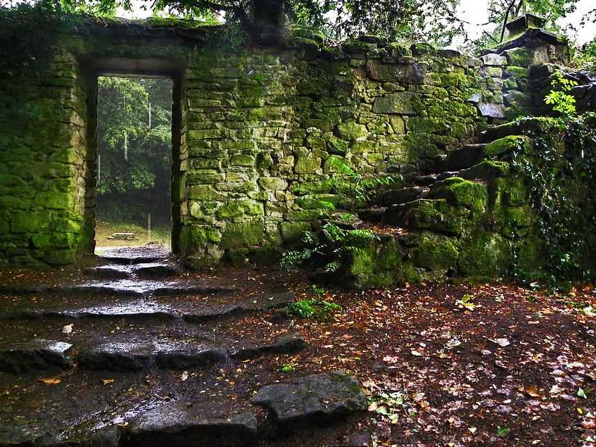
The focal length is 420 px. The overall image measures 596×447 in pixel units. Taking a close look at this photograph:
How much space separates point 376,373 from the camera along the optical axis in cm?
279

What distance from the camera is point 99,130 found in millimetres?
14994

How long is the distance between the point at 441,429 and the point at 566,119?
4.41 m

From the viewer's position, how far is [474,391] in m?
2.51

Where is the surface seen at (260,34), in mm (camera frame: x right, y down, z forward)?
(-495, -2524, 5630)

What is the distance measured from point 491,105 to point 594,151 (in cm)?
186

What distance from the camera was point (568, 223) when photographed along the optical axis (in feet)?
15.6

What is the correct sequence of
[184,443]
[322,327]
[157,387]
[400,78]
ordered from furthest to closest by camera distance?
[400,78], [322,327], [157,387], [184,443]

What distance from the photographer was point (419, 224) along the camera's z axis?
4459 millimetres

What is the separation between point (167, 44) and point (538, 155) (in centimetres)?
476

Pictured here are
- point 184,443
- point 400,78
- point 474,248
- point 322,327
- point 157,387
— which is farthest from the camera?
point 400,78

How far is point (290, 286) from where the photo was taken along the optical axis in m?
4.62

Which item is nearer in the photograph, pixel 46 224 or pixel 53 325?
pixel 53 325

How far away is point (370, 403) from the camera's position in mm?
2471

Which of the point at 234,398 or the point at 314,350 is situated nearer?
the point at 234,398

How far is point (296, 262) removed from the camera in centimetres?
533

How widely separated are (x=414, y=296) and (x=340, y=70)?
11.2 ft

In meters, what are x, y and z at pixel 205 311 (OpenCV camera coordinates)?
(-0.84, 0.81, 3.89)

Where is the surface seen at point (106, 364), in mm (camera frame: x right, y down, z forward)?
(-1332, 981, 2976)

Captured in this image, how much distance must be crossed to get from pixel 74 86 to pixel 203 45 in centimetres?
167

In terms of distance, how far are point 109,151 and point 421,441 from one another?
50.3 ft

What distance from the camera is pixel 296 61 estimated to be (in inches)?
228

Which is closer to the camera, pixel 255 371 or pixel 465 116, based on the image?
pixel 255 371
